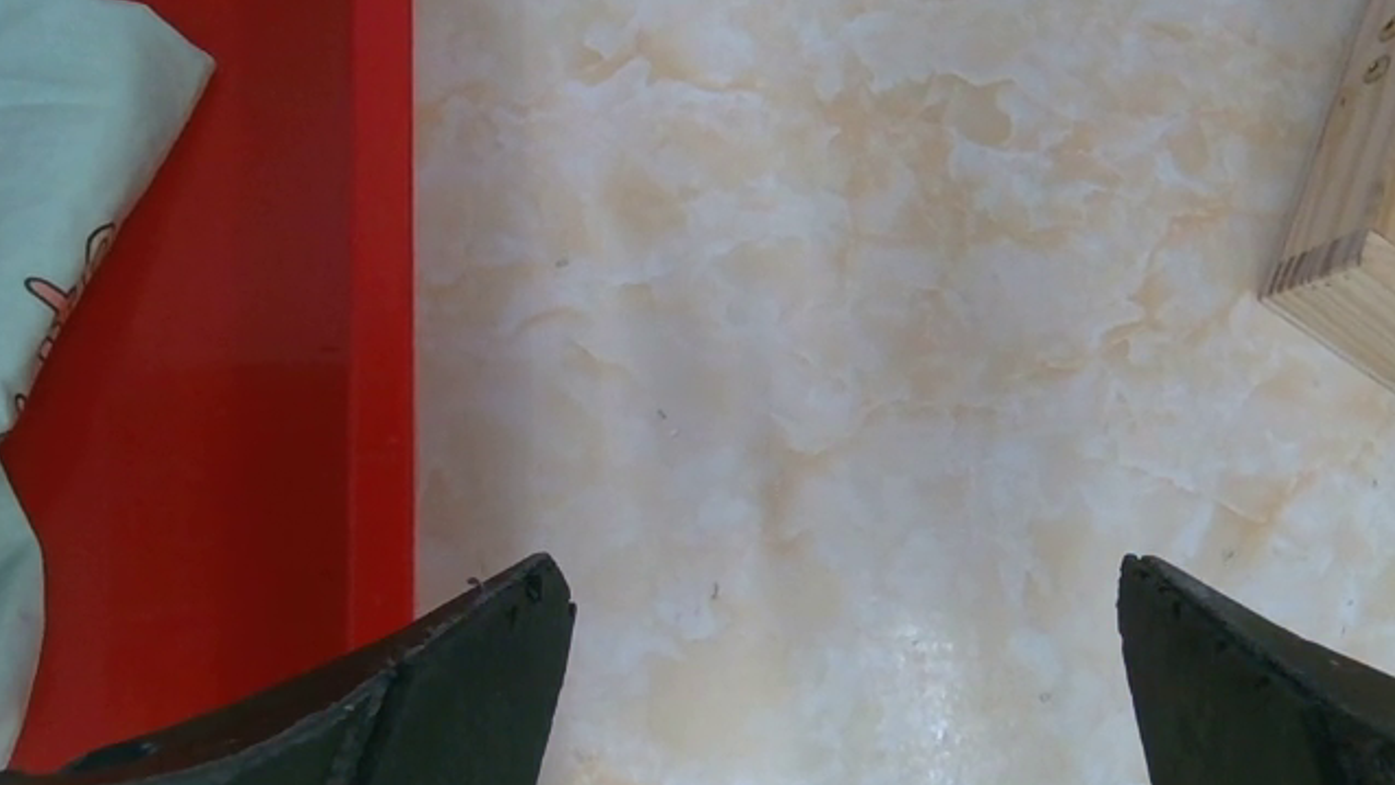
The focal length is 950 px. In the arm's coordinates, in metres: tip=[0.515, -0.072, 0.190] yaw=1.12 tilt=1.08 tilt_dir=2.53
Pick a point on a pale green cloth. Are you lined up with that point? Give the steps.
Pale green cloth: at (51, 77)
Where the gripper would land if it went straight down: (696, 610)
Offset right in the picture: about -0.178 m
Offset up in the picture: about 0.133 m
Picture right, in the arm's axes = (cos(yaw), sin(yaw)) = (cos(1.12), sin(1.12)) = (0.436, 0.900)
Picture up, in the arm's axes = (-sin(yaw), cos(yaw)) = (-0.900, 0.436)
Move = offset right * picture right + offset up * picture up = -0.178 * (0.436, 0.900) + 0.133 * (-0.900, 0.436) = (-0.197, -0.102) m
Target = tip + move = (0.515, -0.072) + (-0.197, -0.102) = (0.318, -0.174) m
Length of the move = sqrt((-0.197)^2 + (-0.102)^2) = 0.222 m
Lined up (within 0.02 m)? 0.222 >= 0.02, so no
